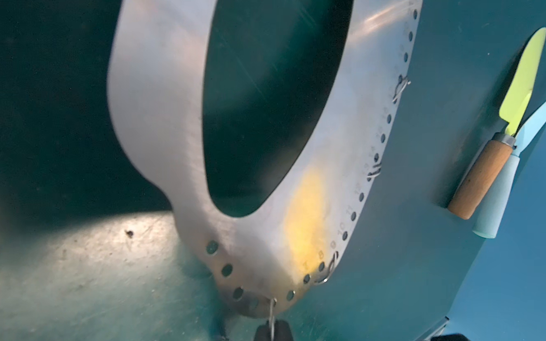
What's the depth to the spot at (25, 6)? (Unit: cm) roughly 6.4 cm
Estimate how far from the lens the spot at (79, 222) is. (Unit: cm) roughly 8.7 cm
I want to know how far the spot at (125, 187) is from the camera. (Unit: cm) roughly 9.2 cm
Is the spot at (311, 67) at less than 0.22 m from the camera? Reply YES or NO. YES
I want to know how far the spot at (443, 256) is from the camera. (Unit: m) roughly 0.377 m
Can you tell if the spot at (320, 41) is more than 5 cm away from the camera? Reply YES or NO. YES
